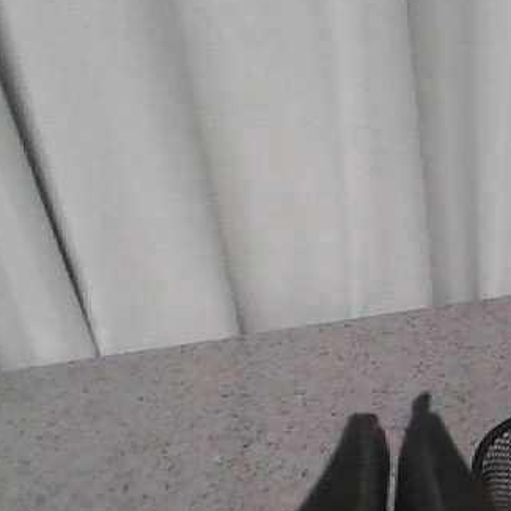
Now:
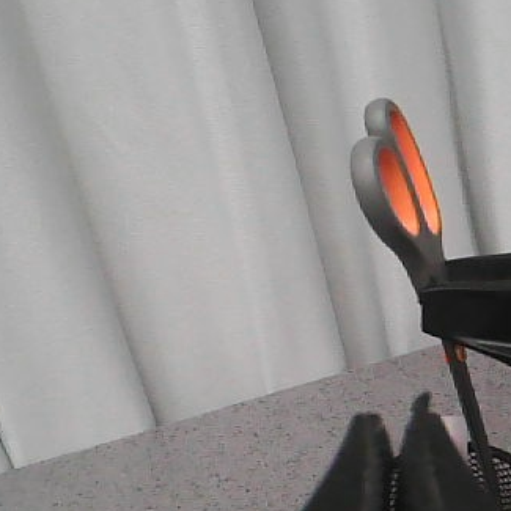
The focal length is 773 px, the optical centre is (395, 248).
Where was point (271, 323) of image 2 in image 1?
[368, 248]
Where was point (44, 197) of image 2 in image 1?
[163, 89]
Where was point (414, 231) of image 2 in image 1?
moved
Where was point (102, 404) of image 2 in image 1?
[193, 306]
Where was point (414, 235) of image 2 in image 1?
moved
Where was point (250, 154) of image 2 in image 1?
[377, 72]
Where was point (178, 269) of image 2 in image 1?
[282, 181]
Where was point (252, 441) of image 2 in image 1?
[337, 364]
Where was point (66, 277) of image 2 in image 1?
[175, 175]
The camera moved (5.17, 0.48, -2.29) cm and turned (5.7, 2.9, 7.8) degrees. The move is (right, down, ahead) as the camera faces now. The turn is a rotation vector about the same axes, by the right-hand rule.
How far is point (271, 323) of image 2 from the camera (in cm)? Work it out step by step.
Same point in image 1: (368, 248)
Lens distortion: small
With the camera's turn undone = (368, 248) rotated by (-5.7, -2.9, -7.8) degrees = (334, 331)
Disparity in x = 334 - 271 = 63 px
Pixels from centre = 334 - 395 = -61 px
Depth = (focal length × move right - pixels from centre × move ahead) / disparity = (773 × 5.17 - (-61) × (-2.29)) / 63 = (3996.41 - 139.69) / 63 = 3856.72 / 63 = 61.2 cm
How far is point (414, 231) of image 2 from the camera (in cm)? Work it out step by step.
Same point in image 1: it moved, so can't triangulate
Depth by eye ≈ 31.0 cm
